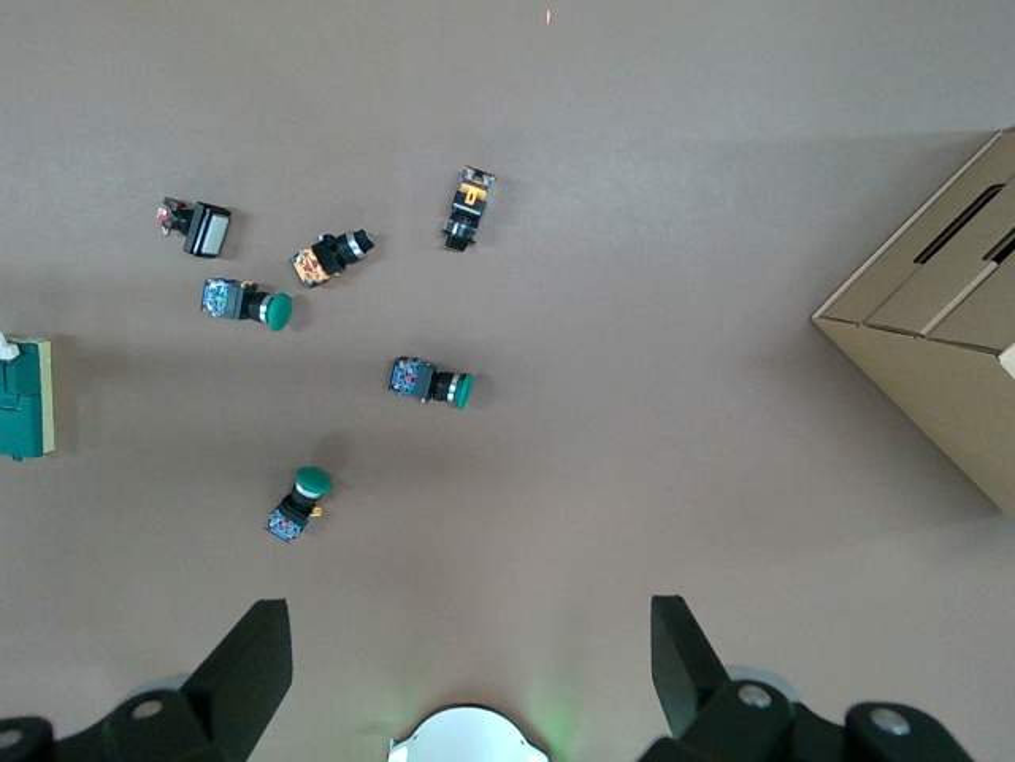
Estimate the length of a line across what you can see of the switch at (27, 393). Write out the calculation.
Actual size ≈ 12.0 cm
Endpoints: (27, 340), (27, 457)
Apparent size = 457 - 340 = 117 px
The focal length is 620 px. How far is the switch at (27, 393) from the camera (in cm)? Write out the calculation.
Distance = focal length * actual size / apparent size = 620 * 12.0 / 117 = 63.6 cm
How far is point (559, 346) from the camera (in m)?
0.628
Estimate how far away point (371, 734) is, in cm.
72.2
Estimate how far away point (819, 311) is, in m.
0.614
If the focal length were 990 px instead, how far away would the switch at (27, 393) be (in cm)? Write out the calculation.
Distance = focal length * actual size / apparent size = 990 * 12.0 / 117 = 101.5 cm
